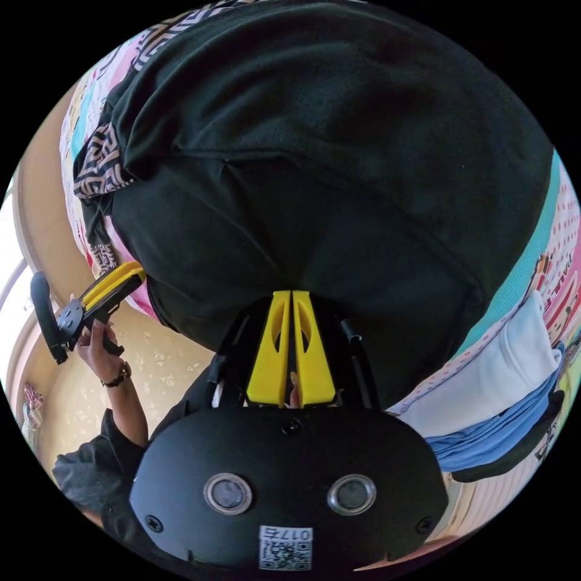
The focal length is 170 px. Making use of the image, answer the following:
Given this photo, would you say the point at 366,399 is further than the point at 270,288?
No

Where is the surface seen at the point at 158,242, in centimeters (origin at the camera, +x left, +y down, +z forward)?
(12.5, -5.1, 12.5)

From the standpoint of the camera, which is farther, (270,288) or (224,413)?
(270,288)

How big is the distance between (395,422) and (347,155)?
0.100 m

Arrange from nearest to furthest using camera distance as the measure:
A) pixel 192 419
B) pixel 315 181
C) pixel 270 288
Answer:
pixel 192 419
pixel 315 181
pixel 270 288

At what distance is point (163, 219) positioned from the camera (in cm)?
10.5

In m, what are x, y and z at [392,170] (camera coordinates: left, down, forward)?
(-0.041, -0.051, 0.049)

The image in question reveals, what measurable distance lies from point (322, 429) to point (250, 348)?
0.157ft

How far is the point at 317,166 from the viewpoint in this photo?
56mm

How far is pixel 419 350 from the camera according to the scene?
0.115 meters

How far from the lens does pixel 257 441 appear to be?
0.039m

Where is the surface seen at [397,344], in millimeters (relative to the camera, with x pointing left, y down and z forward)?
(-88, 39, 119)

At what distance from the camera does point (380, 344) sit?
12.5 cm

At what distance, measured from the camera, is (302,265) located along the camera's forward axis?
0.105 meters

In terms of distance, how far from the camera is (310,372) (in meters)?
0.067

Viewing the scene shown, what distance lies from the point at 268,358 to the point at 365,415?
0.151 ft

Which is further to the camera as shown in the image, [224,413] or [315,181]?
[315,181]

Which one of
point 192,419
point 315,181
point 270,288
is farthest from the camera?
point 270,288

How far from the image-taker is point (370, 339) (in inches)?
4.92

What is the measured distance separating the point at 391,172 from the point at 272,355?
94 millimetres

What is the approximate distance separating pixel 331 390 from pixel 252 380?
0.032m

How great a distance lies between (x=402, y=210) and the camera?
6.0 cm
